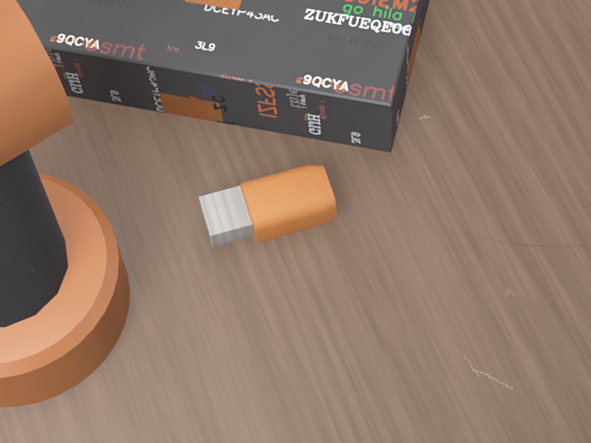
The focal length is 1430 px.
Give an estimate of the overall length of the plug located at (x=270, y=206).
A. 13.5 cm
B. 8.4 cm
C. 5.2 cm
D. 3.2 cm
C
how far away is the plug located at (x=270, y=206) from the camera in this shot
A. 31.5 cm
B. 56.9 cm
B
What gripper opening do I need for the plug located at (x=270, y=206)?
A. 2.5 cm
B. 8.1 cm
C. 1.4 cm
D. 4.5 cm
A
